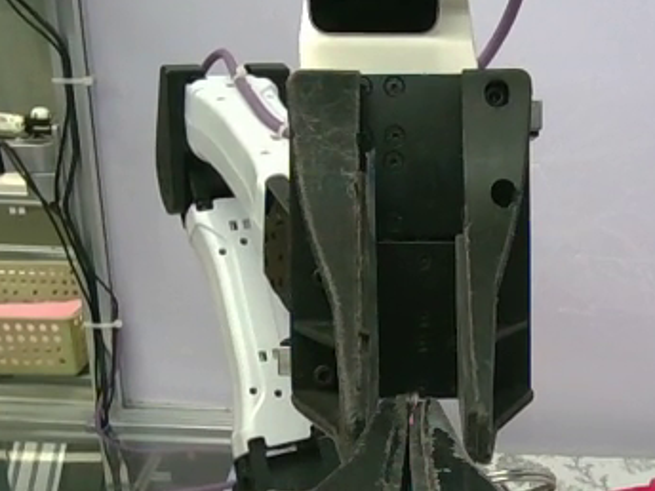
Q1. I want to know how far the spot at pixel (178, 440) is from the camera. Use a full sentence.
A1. From the lens, the spot at pixel (178, 440) is about 33.6 inches away.

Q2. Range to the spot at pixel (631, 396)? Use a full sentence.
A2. The depth of the spot at pixel (631, 396) is 33.1 inches.

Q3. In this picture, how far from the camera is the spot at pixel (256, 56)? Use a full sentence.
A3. The distance between the lens and the spot at pixel (256, 56) is 30.4 inches.

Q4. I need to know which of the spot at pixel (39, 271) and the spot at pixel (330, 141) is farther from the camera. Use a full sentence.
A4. Of the spot at pixel (39, 271) and the spot at pixel (330, 141), the more distant from the viewpoint is the spot at pixel (39, 271).

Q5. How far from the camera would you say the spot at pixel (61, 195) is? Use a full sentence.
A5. Measured from the camera, the spot at pixel (61, 195) is 32.3 inches away.

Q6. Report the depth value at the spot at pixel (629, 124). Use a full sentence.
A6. The estimated depth of the spot at pixel (629, 124) from the camera is 29.8 inches.

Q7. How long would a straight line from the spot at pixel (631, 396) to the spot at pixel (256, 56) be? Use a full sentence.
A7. A string stretched from the spot at pixel (631, 396) to the spot at pixel (256, 56) would measure 22.3 inches.

